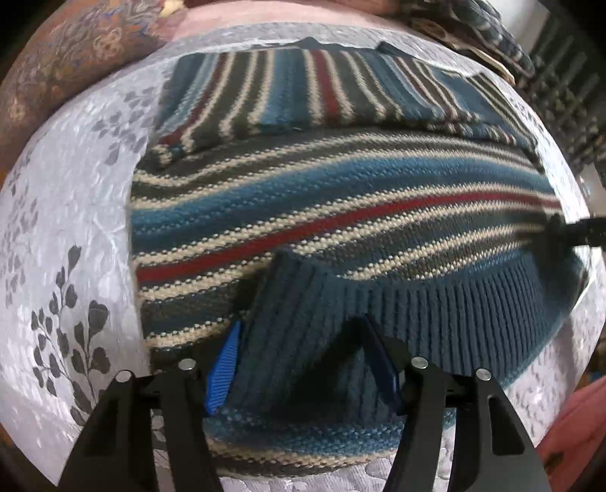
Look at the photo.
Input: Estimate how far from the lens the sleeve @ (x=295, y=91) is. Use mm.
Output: It's roughly 161 mm from the lens.
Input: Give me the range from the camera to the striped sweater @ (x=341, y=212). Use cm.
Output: I'd say 14.3 cm.
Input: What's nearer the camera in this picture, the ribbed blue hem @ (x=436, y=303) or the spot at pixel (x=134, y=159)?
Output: The ribbed blue hem @ (x=436, y=303) is in front.
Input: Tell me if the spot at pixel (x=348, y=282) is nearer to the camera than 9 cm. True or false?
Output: false
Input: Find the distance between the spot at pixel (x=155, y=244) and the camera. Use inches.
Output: Estimated at 4.8 in.
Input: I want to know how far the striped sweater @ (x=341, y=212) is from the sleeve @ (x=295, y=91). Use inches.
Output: They're about 4.7 in apart.
